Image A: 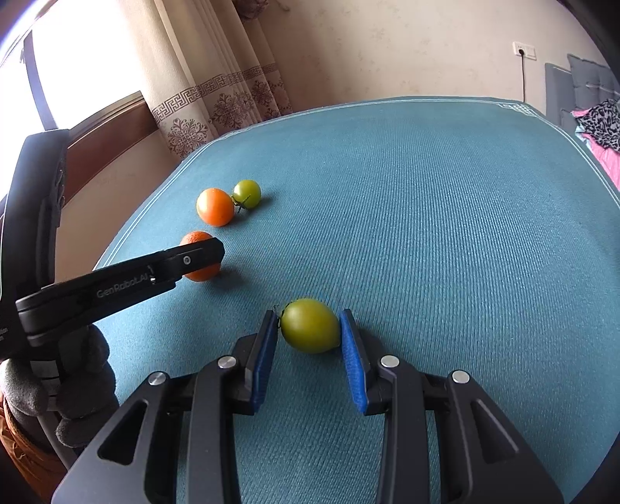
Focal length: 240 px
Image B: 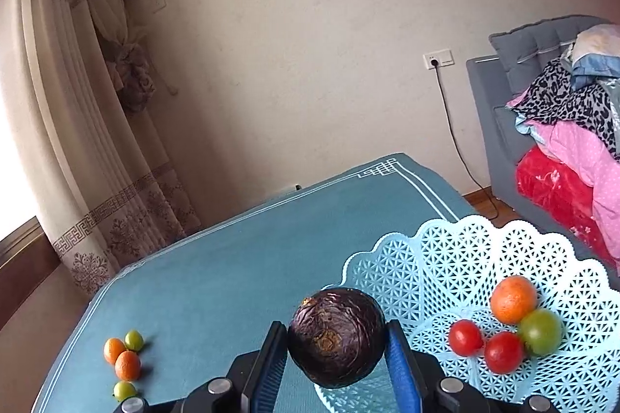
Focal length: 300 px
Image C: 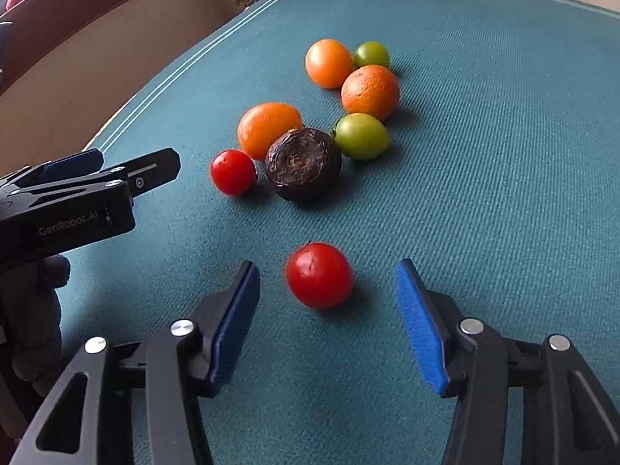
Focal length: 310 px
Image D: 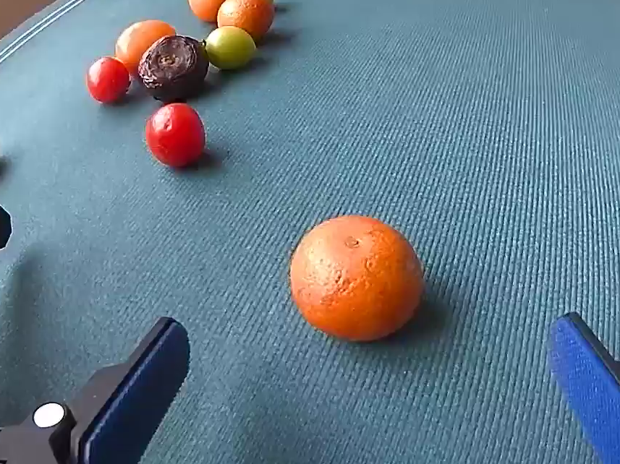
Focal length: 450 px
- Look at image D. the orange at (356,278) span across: 1.5 inches
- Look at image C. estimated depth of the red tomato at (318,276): 4.7 inches
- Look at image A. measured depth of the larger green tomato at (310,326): 4.2 inches
